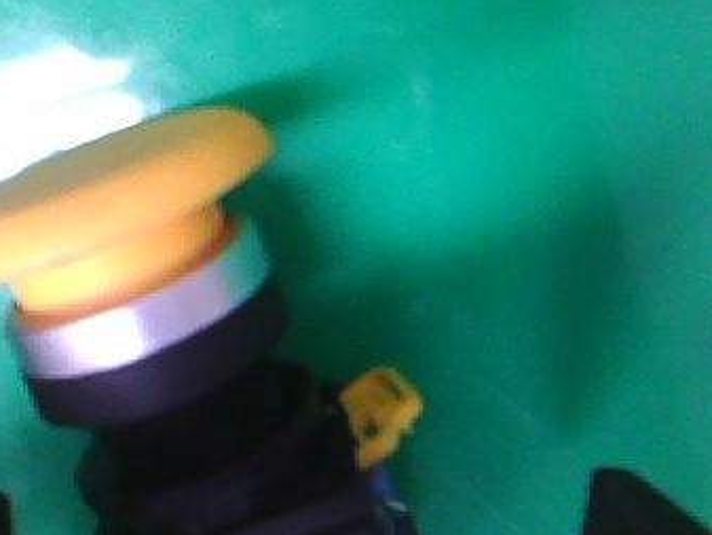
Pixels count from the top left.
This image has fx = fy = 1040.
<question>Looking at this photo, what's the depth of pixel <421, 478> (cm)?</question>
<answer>14.7 cm</answer>
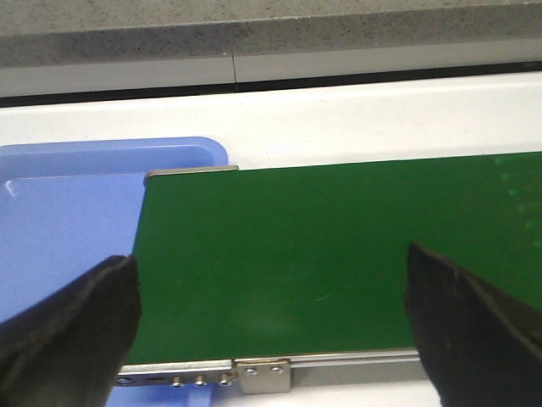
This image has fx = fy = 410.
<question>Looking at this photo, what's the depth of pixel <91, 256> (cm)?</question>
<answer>37.8 cm</answer>
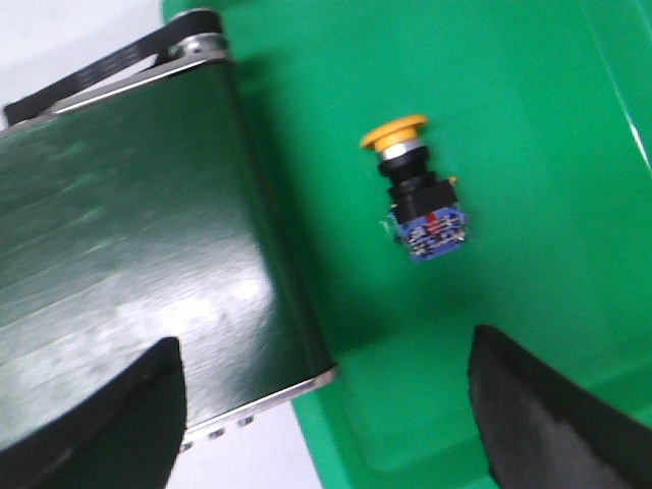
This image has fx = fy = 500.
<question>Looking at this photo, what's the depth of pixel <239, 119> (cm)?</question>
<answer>23.8 cm</answer>
